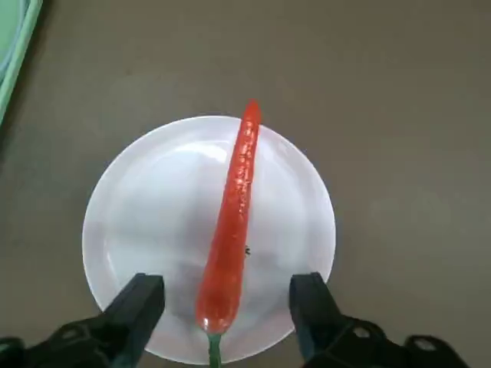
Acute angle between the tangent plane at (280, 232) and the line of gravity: 88 deg
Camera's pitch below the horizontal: 81 deg
